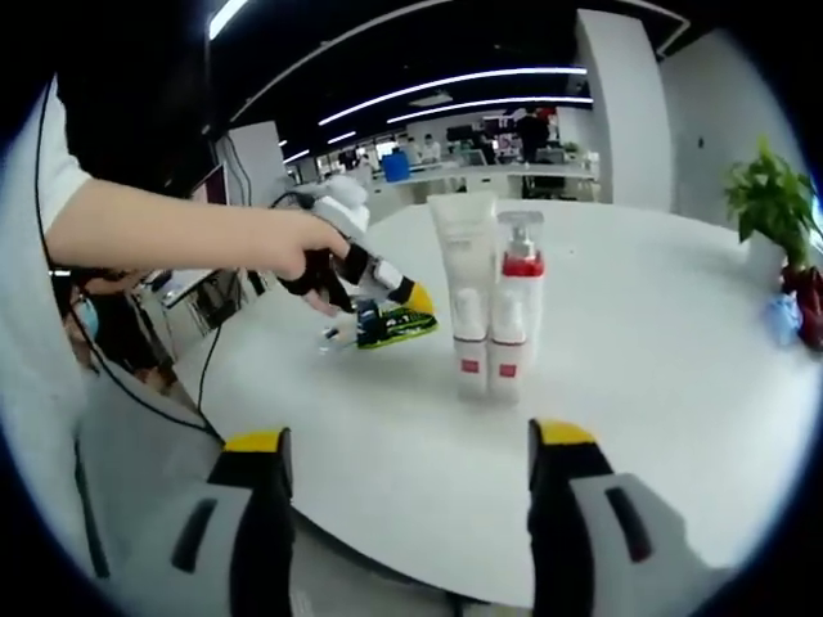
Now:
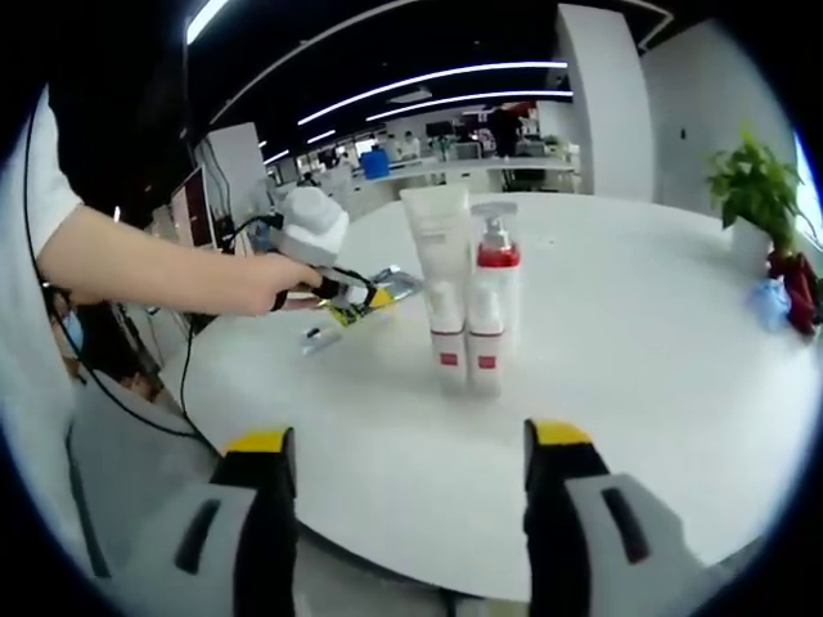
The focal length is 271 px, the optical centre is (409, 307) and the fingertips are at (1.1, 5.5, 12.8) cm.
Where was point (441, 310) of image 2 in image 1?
[465, 317]
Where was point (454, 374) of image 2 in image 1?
[475, 382]
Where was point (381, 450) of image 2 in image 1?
[397, 454]
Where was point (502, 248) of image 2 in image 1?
[526, 258]
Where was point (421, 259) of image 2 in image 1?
[446, 265]
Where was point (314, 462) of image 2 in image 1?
[326, 463]
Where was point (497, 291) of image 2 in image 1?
[520, 300]
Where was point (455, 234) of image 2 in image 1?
[481, 241]
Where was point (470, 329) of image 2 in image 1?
[492, 337]
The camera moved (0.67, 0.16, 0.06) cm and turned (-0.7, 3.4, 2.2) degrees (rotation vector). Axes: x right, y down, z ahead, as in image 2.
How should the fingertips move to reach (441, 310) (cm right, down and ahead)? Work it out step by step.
In image 1: (465, 317)
Lens distortion: small
With the camera's turn undone = (465, 317) rotated by (0.7, -3.4, -2.2) degrees = (449, 312)
Disparity in x = 449 − 441 = 8 px, too small to triangulate
Depth ≈ 20.7 cm
Right of the camera = (x − centre x) × depth / focal length = (441 − 409) × 20.7 / 271 = 2.4 cm
Down from the camera = (y − centre y) × depth / focal length = (310 − 307) × 20.7 / 271 = 0.2 cm
From the fingertips = (right, down, depth) − fingertips = (2.4, 0.2, 20.7) − (1.1, 5.5, 12.8) = (1.3, -5.3, 7.9) cm
Between the fingers? no
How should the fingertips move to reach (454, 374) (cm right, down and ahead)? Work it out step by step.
In image 1: (475, 382)
Lens distortion: small
With the camera's turn undone = (475, 382) rotated by (0.7, -3.4, -2.2) degrees = (461, 375)
Disparity in x = 461 − 454 = 7 px, too small to triangulate
Depth ≈ 23.7 cm
Right of the camera ≈ 4.1 cm
Down from the camera ≈ 6.1 cm
From the fingertips = (right, down, depth) − fingertips = (4.1, 6.1, 23.7) − (1.1, 5.5, 12.8) = (3.0, 0.6, 10.9) cm
Between the fingers? no
